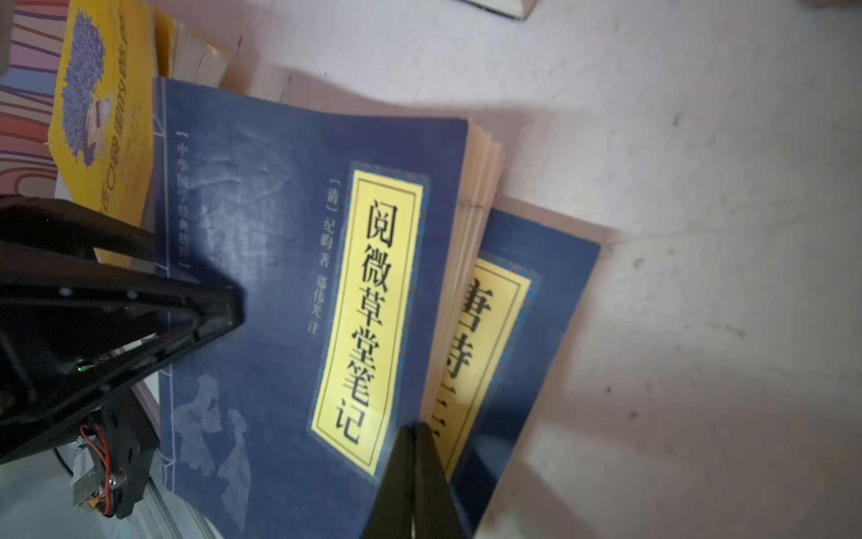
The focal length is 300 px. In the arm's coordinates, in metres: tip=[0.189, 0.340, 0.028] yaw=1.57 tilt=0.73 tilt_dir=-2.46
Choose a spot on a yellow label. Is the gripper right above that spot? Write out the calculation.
Yellow label: pixel (357, 388)
Going straight down, the gripper lands at: (441, 421)
Gap right in the image ≈ -0.023 m
Gap up in the image ≈ 0.013 m
Image right, in the arm's axes = (cos(yaw), sin(yaw)) = (cos(1.57), sin(1.57)) = (0.001, 1.000)
Image up, in the arm's axes = (-sin(yaw), cos(yaw)) = (-1.000, 0.001)
Move = gap right · image right + gap up · image up = -0.023 · (0.001, 1.000) + 0.013 · (-1.000, 0.001) = (-0.013, -0.023) m
Goal = tip + move = (0.189, 0.340) + (-0.013, -0.023) = (0.176, 0.317) m
Length of the move = √((-0.013)² + (-0.023)²) = 0.026 m
Lined up (within 0.02 m)? 0.026 ≥ 0.02, so no
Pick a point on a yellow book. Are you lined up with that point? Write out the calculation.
Yellow book: pixel (100, 131)
Going straight down, the gripper lands at: (441, 421)
Gap right in the image ≈ -0.226 m
Gap up in the image ≈ 0.140 m
Image right, in the arm's axes = (cos(yaw), sin(yaw)) = (cos(1.57), sin(1.57)) = (0.001, 1.000)
Image up, in the arm's axes = (-sin(yaw), cos(yaw)) = (-1.000, 0.001)
Move = gap right · image right + gap up · image up = -0.226 · (0.001, 1.000) + 0.140 · (-1.000, 0.001) = (-0.140, -0.226) m
Goal = tip + move = (0.189, 0.340) + (-0.140, -0.226) = (0.049, 0.114) m
Length of the move = √((-0.140)² + (-0.226)²) = 0.266 m
Lined up (within 0.02 m)? 0.266 ≥ 0.02, so no
